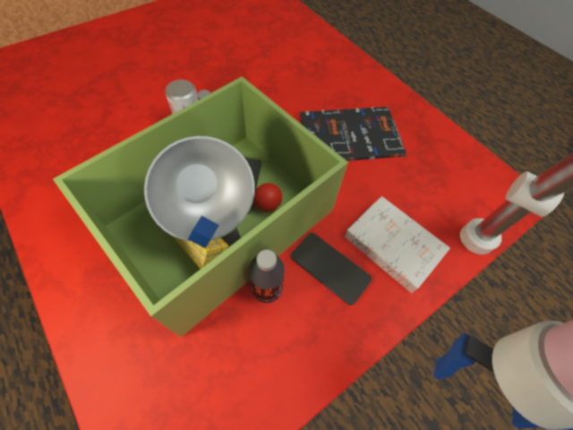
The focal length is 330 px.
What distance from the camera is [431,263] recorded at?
649 millimetres

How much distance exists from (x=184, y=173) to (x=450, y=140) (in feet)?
2.222

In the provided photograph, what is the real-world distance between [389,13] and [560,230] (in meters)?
1.724

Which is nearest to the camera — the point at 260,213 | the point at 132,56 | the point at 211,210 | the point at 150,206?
the point at 150,206

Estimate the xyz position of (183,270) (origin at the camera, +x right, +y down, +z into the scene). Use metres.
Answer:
(-0.202, 0.110, 0.651)

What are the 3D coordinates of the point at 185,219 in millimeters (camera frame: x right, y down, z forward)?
(-181, 9, 592)

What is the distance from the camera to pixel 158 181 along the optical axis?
0.553 m

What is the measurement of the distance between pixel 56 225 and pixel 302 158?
53.2cm

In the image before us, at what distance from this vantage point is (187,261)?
661 mm

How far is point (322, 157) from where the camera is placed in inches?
24.54

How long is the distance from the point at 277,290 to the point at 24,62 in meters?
0.989

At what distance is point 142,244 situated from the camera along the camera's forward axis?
2.214 feet

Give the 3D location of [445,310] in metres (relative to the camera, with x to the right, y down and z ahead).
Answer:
(0.608, 0.365, 1.262)

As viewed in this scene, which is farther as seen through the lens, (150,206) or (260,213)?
(260,213)

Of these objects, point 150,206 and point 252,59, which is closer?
point 150,206

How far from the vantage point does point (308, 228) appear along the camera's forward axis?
700 millimetres

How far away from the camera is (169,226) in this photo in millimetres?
558

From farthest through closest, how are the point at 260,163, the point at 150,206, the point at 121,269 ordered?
the point at 260,163 > the point at 150,206 > the point at 121,269

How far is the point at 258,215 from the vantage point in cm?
72.0

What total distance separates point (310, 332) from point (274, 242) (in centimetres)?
17.9

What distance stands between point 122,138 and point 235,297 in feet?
1.635

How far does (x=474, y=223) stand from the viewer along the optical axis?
696 millimetres

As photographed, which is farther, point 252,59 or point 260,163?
point 252,59
